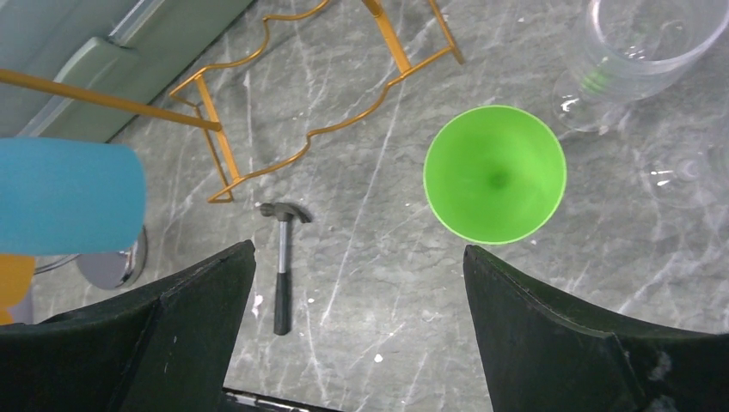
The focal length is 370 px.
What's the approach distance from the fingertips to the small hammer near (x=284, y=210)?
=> 20.6 cm.
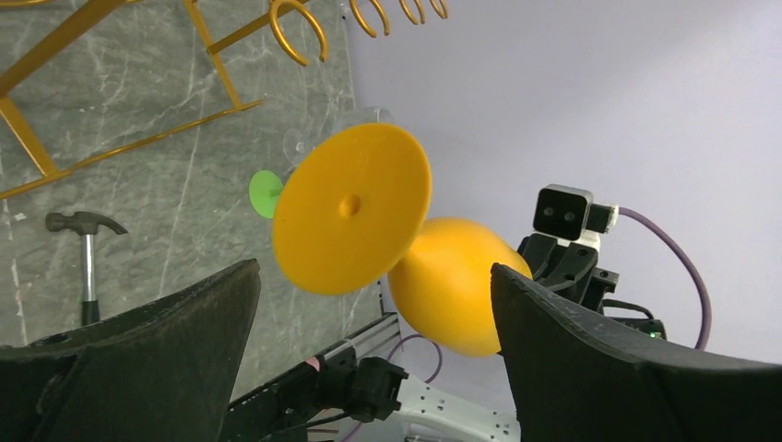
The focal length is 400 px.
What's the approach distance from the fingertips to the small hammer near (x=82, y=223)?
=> 15.5 cm.
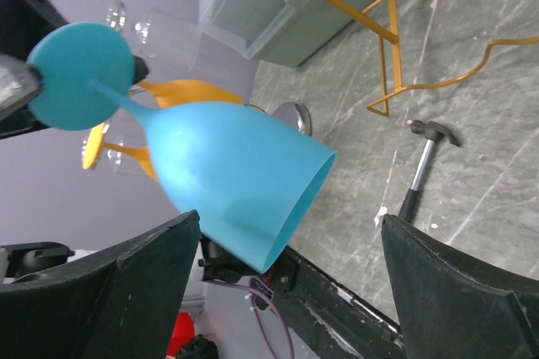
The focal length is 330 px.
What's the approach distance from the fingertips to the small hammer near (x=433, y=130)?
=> 21.5 cm.
